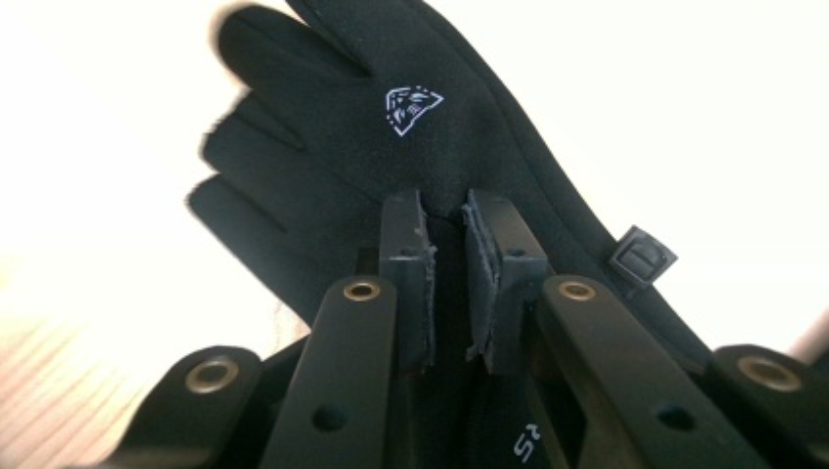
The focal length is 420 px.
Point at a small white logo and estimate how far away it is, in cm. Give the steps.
Location: (409, 100)
Edges: (388, 120), (423, 88)
Apparent span = √((423 − 388)² + (120 − 88)²) = 47 px
Actual span ≈ 1.3 cm
Depth = focal length × actual span ÷ apparent span = 420 × 1.3 ÷ 47 = 11.6 cm
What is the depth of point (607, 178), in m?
0.148
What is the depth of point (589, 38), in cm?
15.8
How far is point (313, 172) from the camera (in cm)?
12.9
